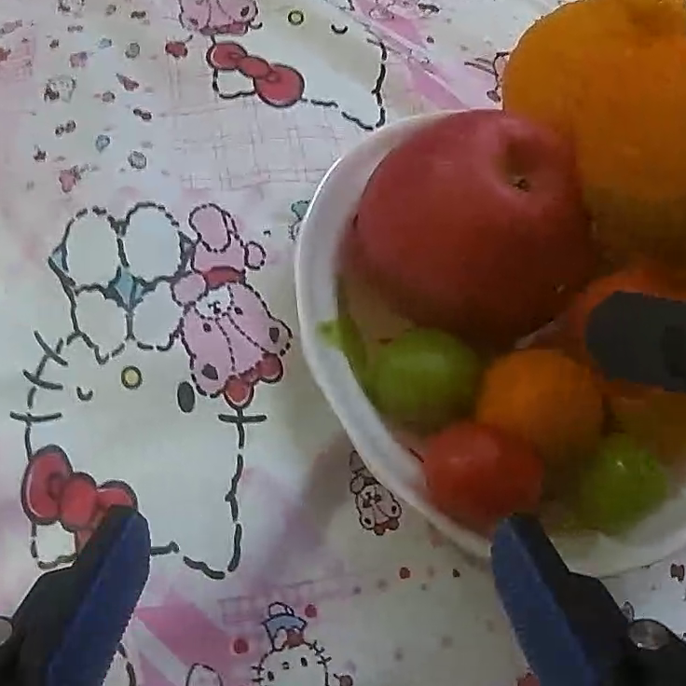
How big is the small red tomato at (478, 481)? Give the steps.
True size ≈ 2.9 cm
Edges: (457, 523), (503, 432)
Size in pixels = √((503 - 457)² + (523 - 432)²) = 102 px
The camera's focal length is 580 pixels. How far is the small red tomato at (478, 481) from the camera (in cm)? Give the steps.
Depth = focal length · true size / size in pixels = 580 · 2.9 / 102 = 16.5 cm
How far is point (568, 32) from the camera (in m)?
0.169
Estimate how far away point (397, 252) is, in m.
0.179
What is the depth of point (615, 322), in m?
0.114
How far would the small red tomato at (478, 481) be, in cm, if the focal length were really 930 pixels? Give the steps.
Depth = focal length · true size / size in pixels = 930 · 2.9 / 102 = 26.4 cm
